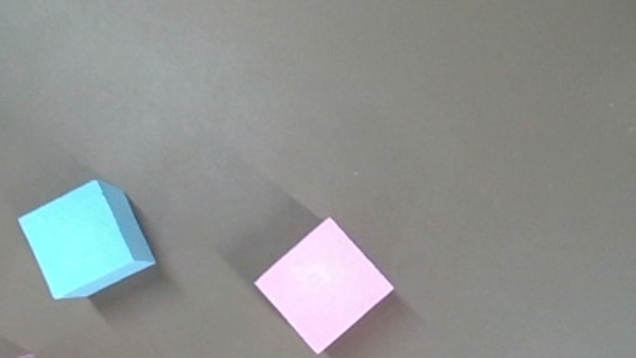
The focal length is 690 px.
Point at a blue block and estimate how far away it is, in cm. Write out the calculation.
Location: (85, 235)
Opposite edges: (39, 264), (133, 216)
Apparent size = sqrt((133 - 39)^2 + (264 - 216)^2) = 106 px
True size: about 7.2 cm
Depth = focal length * true size / apparent size = 690 * 7.2 / 106 = 46.9 cm
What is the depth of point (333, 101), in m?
0.482
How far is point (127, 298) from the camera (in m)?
0.503
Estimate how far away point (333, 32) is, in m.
0.481
